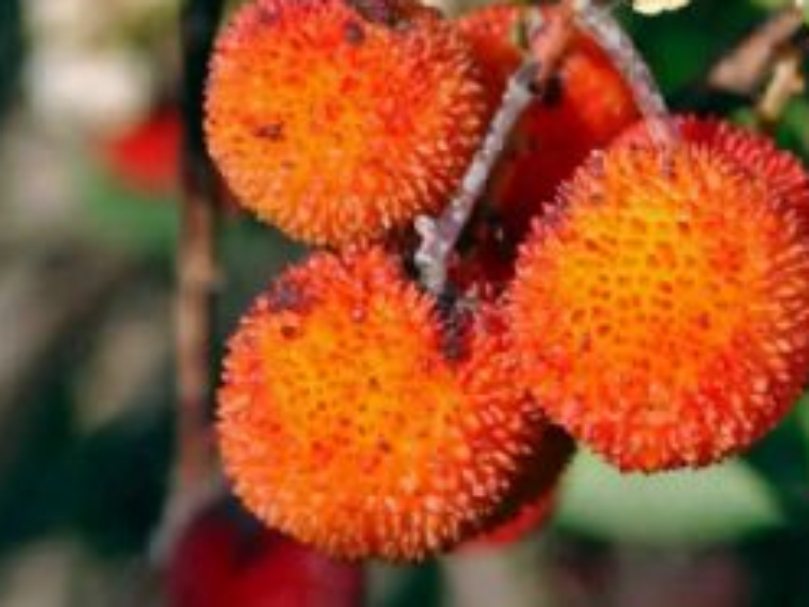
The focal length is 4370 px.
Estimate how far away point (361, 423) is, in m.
0.28
